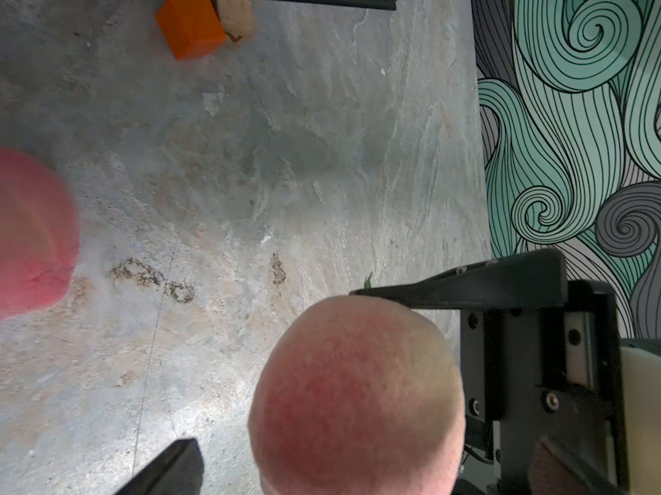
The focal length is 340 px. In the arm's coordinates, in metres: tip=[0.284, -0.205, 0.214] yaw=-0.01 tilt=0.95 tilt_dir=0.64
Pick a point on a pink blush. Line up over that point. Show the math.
Pink blush: pixel (357, 423)
Spot straight below the gripper: (363, 452)
Error right in the picture ≈ -0.001 m
Error up in the picture ≈ 0.008 m
Picture right, in the arm's axes = (cos(yaw), sin(yaw)) = (cos(-0.01), sin(-0.01)) = (1.000, -0.010)
Picture up, in the arm's axes = (-sin(yaw), cos(yaw)) = (0.010, 1.000)
Move = error right × picture right + error up × picture up = -0.001 × (1.000, -0.010) + 0.008 × (0.010, 1.000) = (-0.001, 0.008) m
Target = tip + move = (0.284, -0.205) + (-0.001, 0.008) = (0.283, -0.197) m
Distance to move = √((-0.001)² + 0.008²) = 0.008 m
Lined up already (within 0.02 m)? 0.008 < 0.02, so yes
